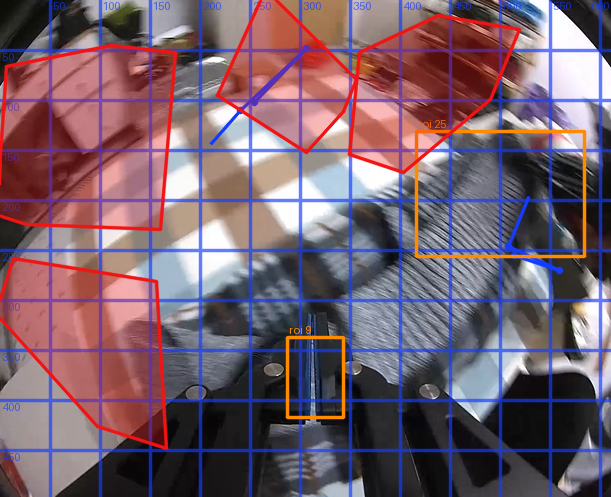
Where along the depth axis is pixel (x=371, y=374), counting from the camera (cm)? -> approximately 7.2 cm
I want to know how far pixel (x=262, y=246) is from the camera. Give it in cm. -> approximately 26.0 cm
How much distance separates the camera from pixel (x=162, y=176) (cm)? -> approximately 30.7 cm
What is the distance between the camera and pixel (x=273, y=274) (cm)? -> approximately 19.1 cm
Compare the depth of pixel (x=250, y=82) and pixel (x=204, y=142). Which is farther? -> pixel (x=250, y=82)
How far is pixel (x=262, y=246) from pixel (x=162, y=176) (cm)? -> approximately 19.8 cm
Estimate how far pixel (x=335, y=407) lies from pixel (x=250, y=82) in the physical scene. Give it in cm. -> approximately 132.2 cm
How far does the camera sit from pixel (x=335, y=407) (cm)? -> approximately 6.3 cm
